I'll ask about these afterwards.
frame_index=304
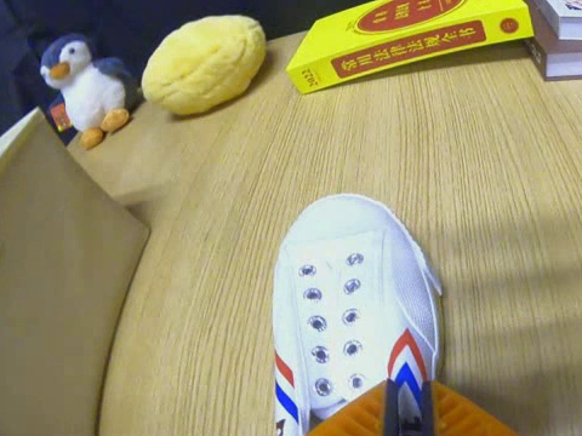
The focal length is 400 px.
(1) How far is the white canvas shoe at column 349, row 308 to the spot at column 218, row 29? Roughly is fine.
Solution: Approx. 42 cm.
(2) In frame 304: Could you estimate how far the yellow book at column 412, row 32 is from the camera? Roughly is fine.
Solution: Approx. 34 cm.
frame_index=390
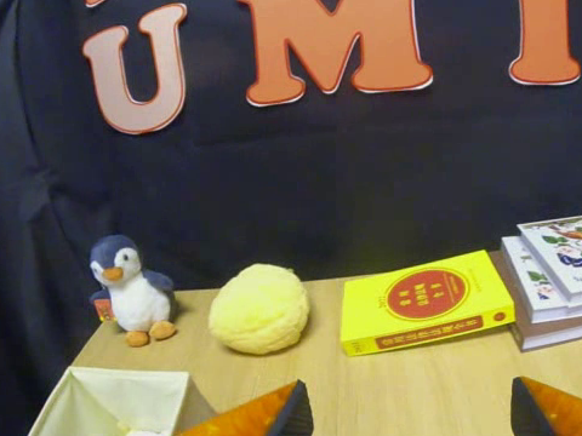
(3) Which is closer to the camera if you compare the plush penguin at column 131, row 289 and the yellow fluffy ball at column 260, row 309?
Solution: The yellow fluffy ball.
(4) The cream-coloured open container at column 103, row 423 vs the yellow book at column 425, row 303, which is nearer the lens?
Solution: The cream-coloured open container.
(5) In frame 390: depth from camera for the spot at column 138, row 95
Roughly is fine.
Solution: Approx. 84 cm.
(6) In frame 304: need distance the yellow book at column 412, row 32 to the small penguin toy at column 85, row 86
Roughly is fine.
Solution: Approx. 53 cm.
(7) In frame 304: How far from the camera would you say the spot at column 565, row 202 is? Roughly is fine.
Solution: Approx. 21 cm.
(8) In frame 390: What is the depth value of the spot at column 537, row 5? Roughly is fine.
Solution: Approx. 53 cm.
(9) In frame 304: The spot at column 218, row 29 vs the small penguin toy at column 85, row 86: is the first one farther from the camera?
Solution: No.
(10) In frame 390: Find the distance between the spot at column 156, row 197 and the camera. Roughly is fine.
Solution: Approx. 95 cm.
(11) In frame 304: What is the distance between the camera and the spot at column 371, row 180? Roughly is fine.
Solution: Approx. 29 cm.
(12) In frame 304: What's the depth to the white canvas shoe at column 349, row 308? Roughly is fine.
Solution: Approx. 17 cm.
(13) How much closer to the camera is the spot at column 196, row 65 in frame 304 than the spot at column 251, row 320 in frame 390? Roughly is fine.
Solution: 14 cm.
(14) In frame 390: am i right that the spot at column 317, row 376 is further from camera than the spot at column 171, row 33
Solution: No.
